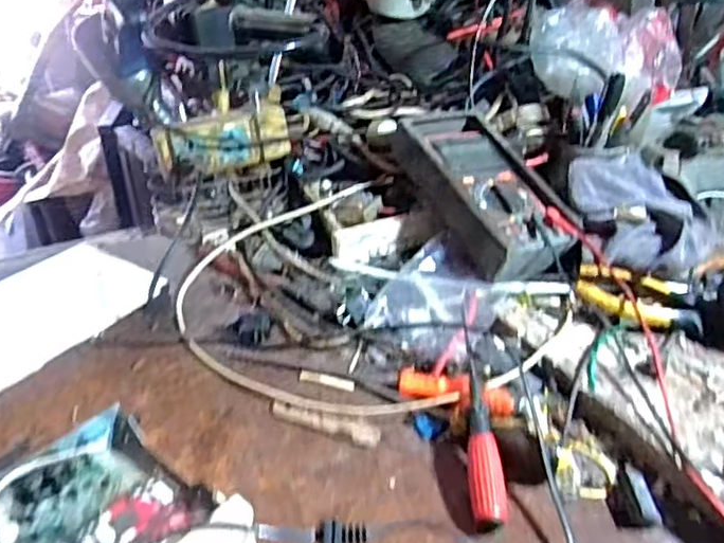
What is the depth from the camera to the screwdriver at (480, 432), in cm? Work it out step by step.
Edge pixels: (471, 353), (494, 530)
Physical size across the line of sight ≈ 13.4 cm
Apparent size = sqrt((494 - 471)^2 + (530 - 353)^2) = 178 px
Focal length ≈ 630 px
Depth = focal length * physical size / apparent size = 630 * 13.4 / 178 = 47.4 cm
